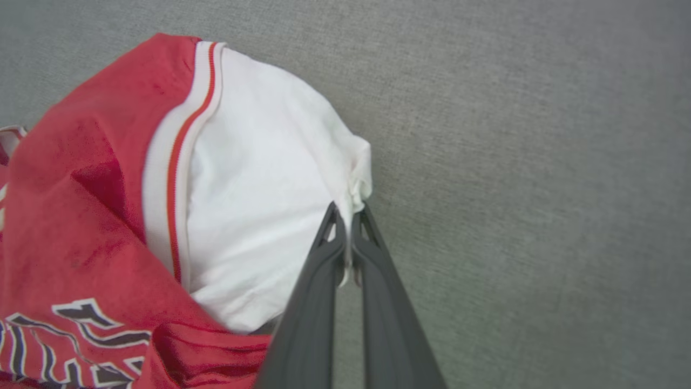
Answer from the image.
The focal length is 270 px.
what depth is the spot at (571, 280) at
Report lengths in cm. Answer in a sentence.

Measured from the camera, the spot at (571, 280) is 12.0cm away.

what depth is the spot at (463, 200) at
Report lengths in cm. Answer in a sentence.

Measured from the camera, the spot at (463, 200) is 13.1cm away.

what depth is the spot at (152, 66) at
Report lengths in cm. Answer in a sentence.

Measured from the camera, the spot at (152, 66) is 13.4cm away.

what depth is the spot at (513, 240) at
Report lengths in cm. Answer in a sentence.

Measured from the camera, the spot at (513, 240) is 12.5cm away.

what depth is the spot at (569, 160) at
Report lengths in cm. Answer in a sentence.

Measured from the camera, the spot at (569, 160) is 12.9cm away.

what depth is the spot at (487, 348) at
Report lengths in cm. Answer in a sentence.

Measured from the camera, the spot at (487, 348) is 11.9cm away.

